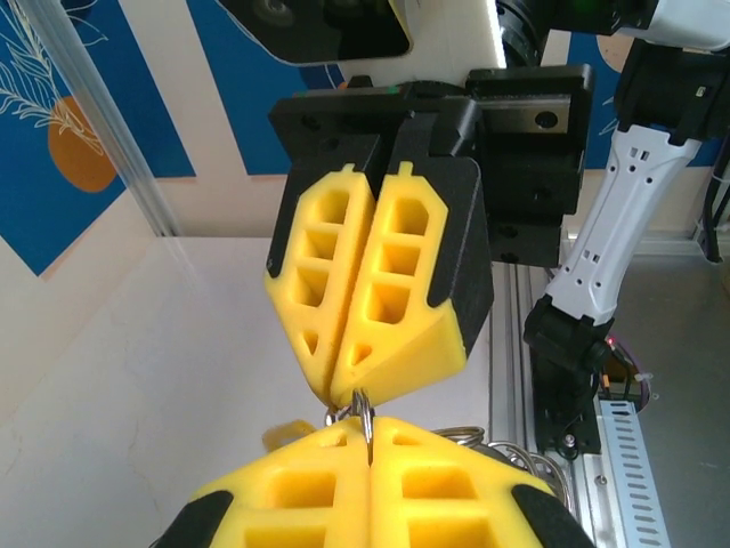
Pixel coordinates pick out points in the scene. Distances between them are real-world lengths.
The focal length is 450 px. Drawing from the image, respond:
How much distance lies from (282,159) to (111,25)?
331 millimetres

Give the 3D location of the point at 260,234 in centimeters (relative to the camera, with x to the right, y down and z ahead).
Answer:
(-22.3, -8.2, 95.4)

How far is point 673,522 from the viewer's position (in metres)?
0.457

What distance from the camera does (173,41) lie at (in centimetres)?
70.2

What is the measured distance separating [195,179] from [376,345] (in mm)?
871

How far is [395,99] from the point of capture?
130 mm

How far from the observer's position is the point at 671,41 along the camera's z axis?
0.991 feet

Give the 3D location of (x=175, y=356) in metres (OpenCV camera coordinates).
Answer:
(-0.306, 0.134, 0.716)

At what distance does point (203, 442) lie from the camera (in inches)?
23.59

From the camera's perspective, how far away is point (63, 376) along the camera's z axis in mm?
718

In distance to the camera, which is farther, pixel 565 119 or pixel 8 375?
pixel 8 375

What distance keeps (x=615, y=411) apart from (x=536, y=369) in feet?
0.340

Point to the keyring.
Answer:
[365, 412]

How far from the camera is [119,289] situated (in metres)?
0.859

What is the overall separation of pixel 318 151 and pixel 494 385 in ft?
1.755

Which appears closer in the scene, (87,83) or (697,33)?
(697,33)

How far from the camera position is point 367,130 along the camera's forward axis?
13.6cm
